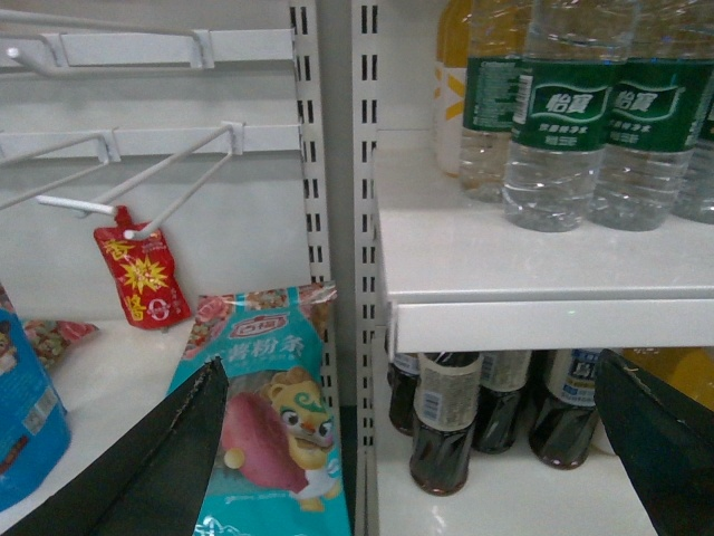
Input: Relative to my fingertips, how far to the side is the teal snack bag, in meters? Answer in a sentence.
Output: To be in line with the teal snack bag, the fingertips should slide 0.098 m to the left.
Input: Find the distance between the teal snack bag and the camera. Use meters. Answer in a sentence.
Output: The camera sees the teal snack bag at a depth of 0.442 m.
